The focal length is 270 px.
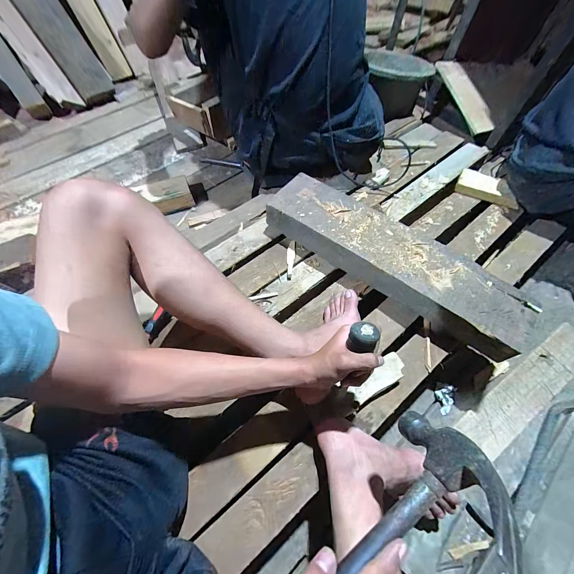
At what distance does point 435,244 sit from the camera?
57.2 centimetres

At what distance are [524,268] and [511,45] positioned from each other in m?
0.910

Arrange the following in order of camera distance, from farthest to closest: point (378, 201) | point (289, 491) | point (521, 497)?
point (378, 201) → point (521, 497) → point (289, 491)

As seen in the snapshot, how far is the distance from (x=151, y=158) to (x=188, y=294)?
953 millimetres

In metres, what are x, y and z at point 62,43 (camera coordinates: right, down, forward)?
(-0.996, -1.078, 1.208)

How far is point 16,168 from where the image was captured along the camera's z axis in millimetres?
1083

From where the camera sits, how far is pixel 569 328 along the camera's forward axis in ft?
2.158

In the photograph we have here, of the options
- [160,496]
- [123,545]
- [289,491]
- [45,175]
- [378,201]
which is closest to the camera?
[123,545]

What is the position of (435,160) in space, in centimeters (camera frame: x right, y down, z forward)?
(44.9, -38.2, 82.6)

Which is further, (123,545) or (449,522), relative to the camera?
(449,522)

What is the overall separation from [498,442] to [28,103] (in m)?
2.078

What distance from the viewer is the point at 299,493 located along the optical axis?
1.391ft

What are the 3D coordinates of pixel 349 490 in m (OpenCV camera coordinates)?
(0.079, 0.261, 0.349)

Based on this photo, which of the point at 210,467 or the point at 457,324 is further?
the point at 457,324

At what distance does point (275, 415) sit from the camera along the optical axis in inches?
19.12

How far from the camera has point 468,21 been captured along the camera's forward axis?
2.692 ft

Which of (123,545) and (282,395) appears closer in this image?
(123,545)

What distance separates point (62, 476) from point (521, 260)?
3.005ft

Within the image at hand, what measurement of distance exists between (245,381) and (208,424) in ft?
0.615

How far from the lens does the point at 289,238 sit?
0.671 m

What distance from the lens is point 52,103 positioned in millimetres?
1206

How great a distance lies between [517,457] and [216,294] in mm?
670

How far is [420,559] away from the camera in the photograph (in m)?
0.428
